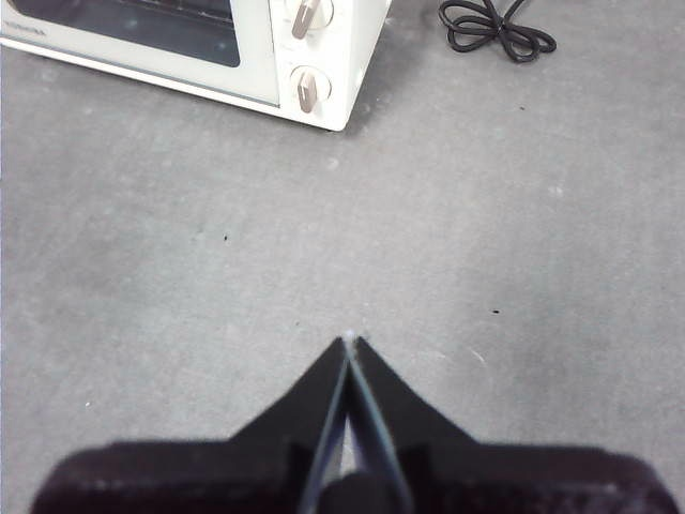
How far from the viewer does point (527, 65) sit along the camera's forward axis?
56.8 cm

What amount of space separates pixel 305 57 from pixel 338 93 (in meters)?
0.043

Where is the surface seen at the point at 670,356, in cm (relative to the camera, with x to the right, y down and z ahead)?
(27.5, 8.7, 41.7)

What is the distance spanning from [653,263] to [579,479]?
0.480m

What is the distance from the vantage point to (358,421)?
0.354 feet

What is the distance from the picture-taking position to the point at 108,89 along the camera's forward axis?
1.652 ft

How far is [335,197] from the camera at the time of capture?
1.526 feet

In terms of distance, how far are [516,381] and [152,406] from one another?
11.32 inches

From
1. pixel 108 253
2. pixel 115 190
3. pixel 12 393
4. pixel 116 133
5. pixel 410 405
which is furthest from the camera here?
pixel 116 133

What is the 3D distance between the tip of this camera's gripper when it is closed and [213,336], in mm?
287

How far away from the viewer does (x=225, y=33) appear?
406mm

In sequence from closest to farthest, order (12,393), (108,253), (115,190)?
(12,393) → (108,253) → (115,190)

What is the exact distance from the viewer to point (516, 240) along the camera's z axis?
0.458 meters

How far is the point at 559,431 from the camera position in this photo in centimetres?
38.2

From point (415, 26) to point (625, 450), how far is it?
0.495m

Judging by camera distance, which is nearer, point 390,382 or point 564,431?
point 390,382

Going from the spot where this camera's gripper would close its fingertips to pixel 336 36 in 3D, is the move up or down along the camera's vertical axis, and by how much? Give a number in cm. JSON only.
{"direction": "up", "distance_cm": 19.3}

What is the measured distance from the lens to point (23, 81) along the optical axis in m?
0.500

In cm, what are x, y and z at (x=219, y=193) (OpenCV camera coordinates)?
(-12.4, -5.9, 45.7)

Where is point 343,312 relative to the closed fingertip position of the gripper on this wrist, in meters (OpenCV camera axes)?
(-0.007, 0.023, 0.279)

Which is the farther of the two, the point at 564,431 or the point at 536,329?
the point at 536,329

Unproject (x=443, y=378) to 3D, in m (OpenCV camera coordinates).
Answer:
(0.075, 0.100, 0.393)

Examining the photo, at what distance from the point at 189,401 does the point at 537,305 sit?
302 millimetres

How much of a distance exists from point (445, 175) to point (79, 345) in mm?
361

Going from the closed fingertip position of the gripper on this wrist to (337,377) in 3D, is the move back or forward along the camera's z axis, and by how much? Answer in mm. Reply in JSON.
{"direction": "back", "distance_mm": 30}

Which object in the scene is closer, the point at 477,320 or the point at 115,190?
the point at 477,320

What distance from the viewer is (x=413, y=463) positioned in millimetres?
64
